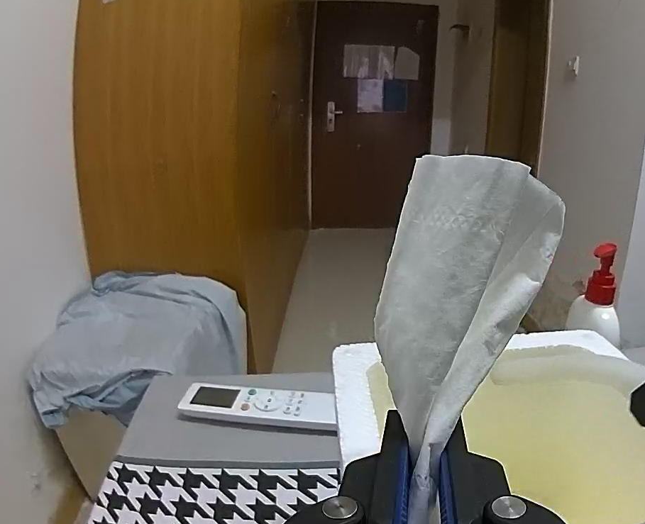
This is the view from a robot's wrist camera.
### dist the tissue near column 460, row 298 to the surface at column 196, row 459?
0.37m

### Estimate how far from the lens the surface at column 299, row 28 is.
2.46m

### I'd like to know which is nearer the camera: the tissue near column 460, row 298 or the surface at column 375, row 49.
the tissue near column 460, row 298

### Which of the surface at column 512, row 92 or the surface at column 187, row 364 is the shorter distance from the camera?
the surface at column 187, row 364

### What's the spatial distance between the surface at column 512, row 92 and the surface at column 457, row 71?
1.03m

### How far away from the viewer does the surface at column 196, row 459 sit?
0.38m

